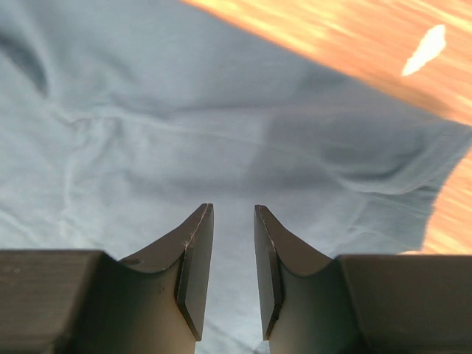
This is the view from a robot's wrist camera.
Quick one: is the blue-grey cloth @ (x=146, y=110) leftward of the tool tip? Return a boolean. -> true
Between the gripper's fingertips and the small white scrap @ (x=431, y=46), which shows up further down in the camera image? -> the gripper's fingertips
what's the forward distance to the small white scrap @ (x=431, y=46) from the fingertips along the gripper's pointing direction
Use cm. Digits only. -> 7.8
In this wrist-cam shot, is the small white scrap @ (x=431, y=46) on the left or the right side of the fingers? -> right
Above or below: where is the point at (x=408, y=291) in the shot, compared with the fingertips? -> below
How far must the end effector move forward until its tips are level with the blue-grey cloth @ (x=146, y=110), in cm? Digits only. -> 9.1
